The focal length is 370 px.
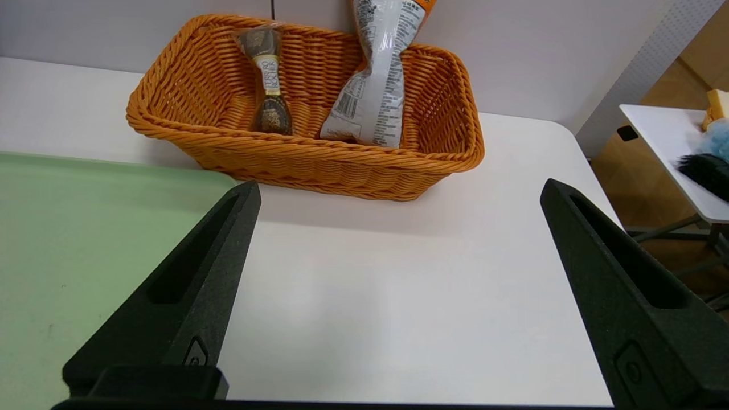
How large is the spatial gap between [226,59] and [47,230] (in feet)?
0.790

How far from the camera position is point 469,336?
11.81 inches

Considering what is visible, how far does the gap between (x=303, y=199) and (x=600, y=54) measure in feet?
1.319

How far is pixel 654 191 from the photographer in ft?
5.602

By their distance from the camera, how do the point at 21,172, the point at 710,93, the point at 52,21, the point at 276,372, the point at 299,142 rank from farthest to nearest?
1. the point at 710,93
2. the point at 52,21
3. the point at 21,172
4. the point at 299,142
5. the point at 276,372

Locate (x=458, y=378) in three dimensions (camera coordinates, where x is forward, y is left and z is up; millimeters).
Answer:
(276, -68, -126)

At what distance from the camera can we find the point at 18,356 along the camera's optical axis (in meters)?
0.245

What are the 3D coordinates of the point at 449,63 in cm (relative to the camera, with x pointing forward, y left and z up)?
(41.0, -9.1, 16.3)

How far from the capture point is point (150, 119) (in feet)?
0.936

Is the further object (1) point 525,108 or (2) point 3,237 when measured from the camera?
(1) point 525,108

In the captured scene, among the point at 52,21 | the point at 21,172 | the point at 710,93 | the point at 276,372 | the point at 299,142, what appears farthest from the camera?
the point at 710,93

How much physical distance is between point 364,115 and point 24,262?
307 millimetres

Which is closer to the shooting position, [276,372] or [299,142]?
[276,372]

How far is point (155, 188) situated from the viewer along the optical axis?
0.351 meters

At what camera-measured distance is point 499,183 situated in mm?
428

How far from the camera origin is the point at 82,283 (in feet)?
0.931

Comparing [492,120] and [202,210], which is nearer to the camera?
[202,210]

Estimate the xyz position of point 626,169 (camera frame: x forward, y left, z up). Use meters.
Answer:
(1.802, -1.268, 0.200)

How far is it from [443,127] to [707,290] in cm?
158.7

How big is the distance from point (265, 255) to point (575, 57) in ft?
1.423

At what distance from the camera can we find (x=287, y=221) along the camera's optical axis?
1.154 feet

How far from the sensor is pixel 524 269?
0.354 meters

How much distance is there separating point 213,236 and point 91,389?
44 millimetres
